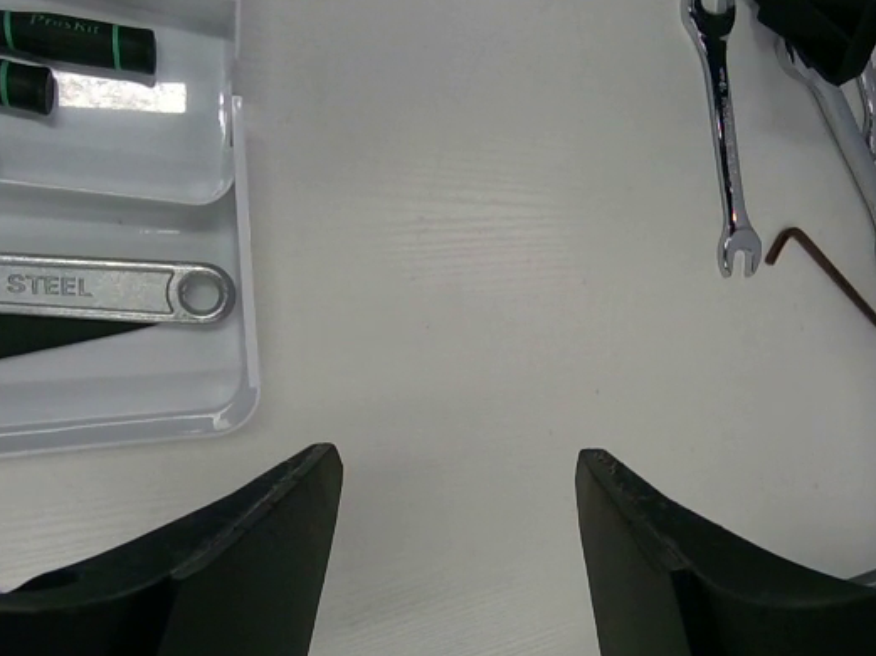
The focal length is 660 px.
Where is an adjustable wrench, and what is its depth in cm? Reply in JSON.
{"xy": [105, 288], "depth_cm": 26.6}
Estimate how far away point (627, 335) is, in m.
0.404
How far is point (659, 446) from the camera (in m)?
0.430
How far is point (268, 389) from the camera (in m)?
0.316
